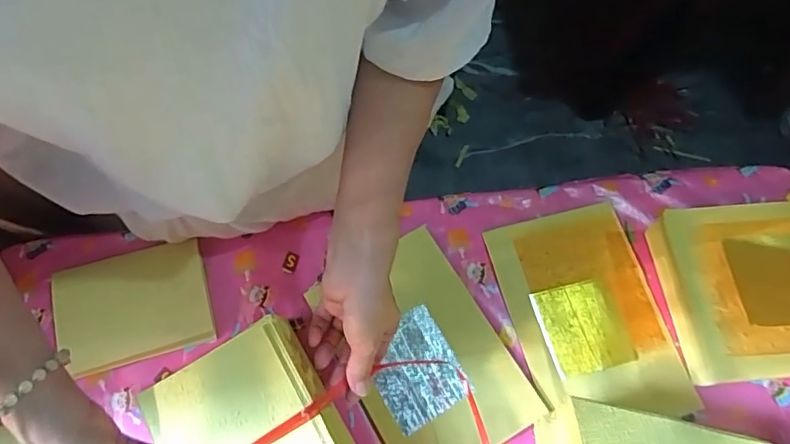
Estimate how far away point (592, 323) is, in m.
0.55
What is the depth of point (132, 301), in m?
0.55
